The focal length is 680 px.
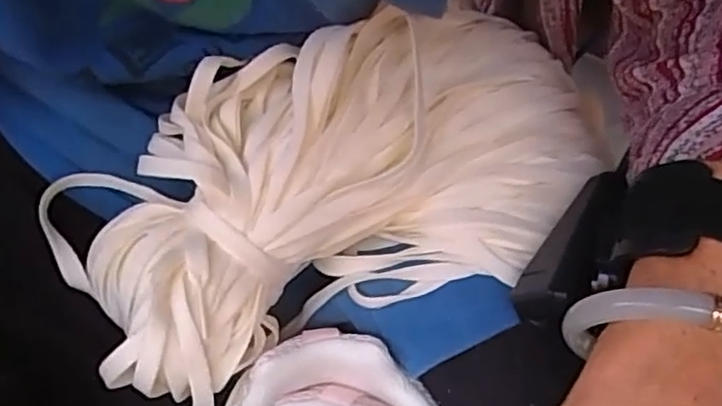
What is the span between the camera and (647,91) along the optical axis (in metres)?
0.270

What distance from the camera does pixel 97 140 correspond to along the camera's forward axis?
1.057 feet

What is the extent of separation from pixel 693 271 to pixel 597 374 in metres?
0.042

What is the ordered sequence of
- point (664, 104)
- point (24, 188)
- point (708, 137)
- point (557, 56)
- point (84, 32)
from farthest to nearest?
point (557, 56), point (24, 188), point (84, 32), point (664, 104), point (708, 137)

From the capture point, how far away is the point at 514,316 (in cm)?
28.2

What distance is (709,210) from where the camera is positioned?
213 millimetres

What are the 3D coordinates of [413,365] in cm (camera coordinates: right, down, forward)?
(2.3, 7.2, 30.2)

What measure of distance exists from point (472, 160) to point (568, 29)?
105 mm

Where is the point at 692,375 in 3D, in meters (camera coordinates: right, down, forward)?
(0.095, 0.049, 0.193)

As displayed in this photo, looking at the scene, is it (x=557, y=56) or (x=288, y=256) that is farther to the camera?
(x=557, y=56)

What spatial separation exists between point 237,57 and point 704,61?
193 millimetres

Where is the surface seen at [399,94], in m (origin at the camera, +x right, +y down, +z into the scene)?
(0.018, -0.050, 0.308)

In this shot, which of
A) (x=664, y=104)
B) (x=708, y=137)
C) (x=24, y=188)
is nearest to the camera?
(x=708, y=137)

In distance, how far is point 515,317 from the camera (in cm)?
28.1

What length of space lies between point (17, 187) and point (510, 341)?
0.771 ft

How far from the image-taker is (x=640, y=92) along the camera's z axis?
0.902 feet

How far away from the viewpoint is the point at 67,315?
0.303m

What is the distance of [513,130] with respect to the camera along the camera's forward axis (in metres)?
0.322

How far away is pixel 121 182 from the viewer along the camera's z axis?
32.0 centimetres

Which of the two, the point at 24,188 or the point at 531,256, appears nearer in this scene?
the point at 531,256

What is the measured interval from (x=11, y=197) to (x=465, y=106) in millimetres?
217

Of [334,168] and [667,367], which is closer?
[667,367]

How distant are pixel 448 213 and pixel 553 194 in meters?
0.049
